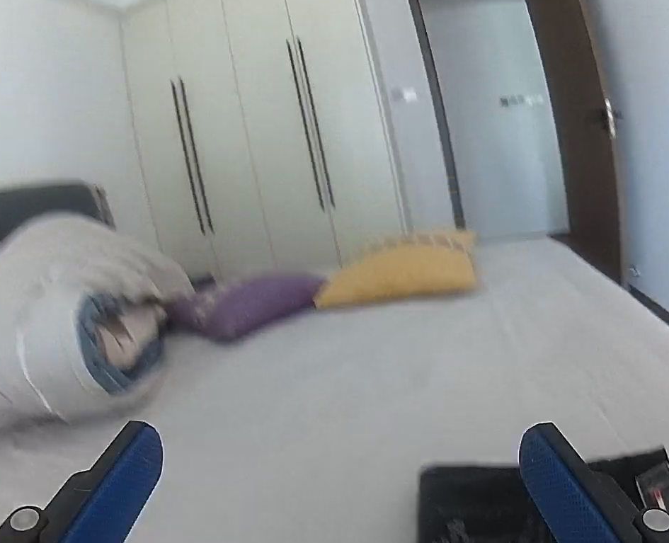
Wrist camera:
Q1. How far from the camera would you say the bed at x=325, y=412 is, in cm?
A1. 89

Q2. Say the depth of the surface at x=327, y=15. (in cm)
A2. 261

Q3. Please tell me whether the surface at x=333, y=391 or the surface at x=292, y=231 is farther from the camera.
A3. surface at x=292, y=231

Q4. Work out how far the bed at x=325, y=412 is from the surface at x=228, y=166. (in cm)
A4. 233

